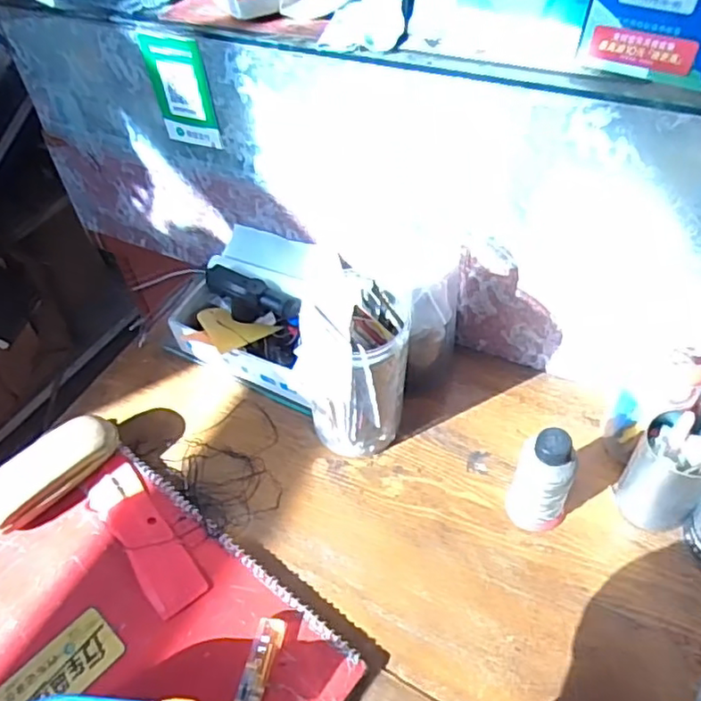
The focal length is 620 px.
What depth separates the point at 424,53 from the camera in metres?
0.557

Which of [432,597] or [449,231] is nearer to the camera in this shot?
[432,597]

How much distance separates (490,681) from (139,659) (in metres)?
0.303

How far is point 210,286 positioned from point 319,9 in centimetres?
32.3

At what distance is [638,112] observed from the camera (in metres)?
0.488

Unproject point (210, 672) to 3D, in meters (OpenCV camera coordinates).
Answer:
(-0.119, 0.272, 0.527)

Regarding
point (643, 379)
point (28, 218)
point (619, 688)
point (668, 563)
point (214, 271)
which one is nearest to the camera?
point (619, 688)

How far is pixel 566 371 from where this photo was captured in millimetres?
700

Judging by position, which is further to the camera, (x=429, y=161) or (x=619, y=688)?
(x=429, y=161)

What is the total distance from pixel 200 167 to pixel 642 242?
1.652ft

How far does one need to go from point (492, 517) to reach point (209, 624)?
28.5cm

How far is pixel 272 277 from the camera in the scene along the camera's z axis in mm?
734

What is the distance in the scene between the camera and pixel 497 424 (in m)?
0.685

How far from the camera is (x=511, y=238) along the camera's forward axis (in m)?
0.619

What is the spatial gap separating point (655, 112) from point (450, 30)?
0.645 ft

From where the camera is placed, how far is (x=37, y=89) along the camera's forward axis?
803mm

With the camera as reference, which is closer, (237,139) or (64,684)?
(64,684)

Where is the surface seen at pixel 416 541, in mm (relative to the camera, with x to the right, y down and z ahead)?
(64, 187, 609)

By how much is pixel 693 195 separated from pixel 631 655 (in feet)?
1.276

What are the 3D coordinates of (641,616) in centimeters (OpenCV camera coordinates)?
(25.6, 23.4, 54.7)

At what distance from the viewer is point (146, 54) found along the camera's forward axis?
2.223 ft

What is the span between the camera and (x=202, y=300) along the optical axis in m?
0.766

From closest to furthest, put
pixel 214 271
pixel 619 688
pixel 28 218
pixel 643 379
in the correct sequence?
pixel 619 688
pixel 643 379
pixel 214 271
pixel 28 218
